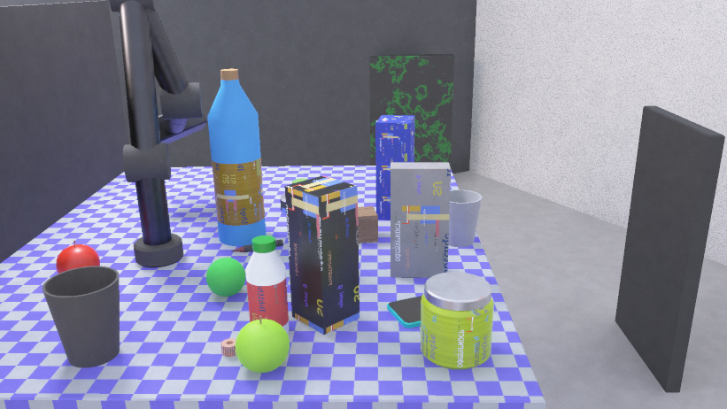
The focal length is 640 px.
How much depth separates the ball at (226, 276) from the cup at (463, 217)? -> by 17.5 cm
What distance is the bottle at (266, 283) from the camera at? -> Roughly 81.8 cm.
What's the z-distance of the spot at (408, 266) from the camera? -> Depth: 101.3 cm.
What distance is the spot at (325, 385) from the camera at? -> Close to 74.8 cm.
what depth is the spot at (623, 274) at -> Roughly 224.4 cm from the viewpoint.
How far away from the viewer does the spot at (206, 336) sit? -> About 85.5 cm from the camera.
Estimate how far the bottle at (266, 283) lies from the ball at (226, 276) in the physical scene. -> roughly 14.0 cm
